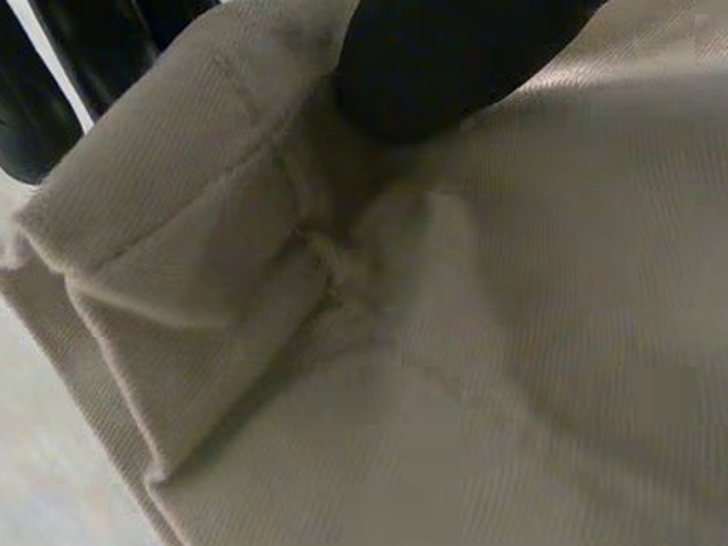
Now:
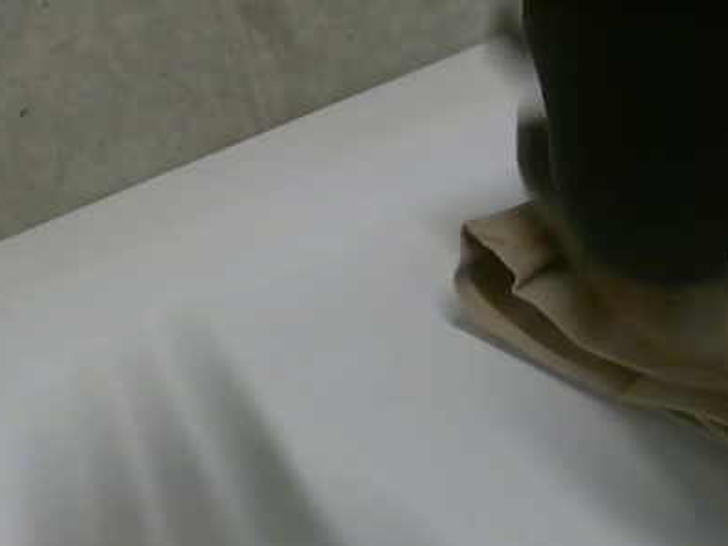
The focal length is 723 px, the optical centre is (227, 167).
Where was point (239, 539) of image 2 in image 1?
out of view
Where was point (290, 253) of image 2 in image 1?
out of view
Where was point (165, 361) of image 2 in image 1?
out of view
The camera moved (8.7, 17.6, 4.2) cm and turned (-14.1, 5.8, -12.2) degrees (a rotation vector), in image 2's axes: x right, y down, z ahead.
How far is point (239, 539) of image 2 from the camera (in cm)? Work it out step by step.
Same point in image 1: out of view, so can't triangulate
Depth by eye ≈ 23.4 cm
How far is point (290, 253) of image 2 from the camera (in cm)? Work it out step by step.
Same point in image 1: out of view, so can't triangulate
Depth by eye ≈ 41.6 cm
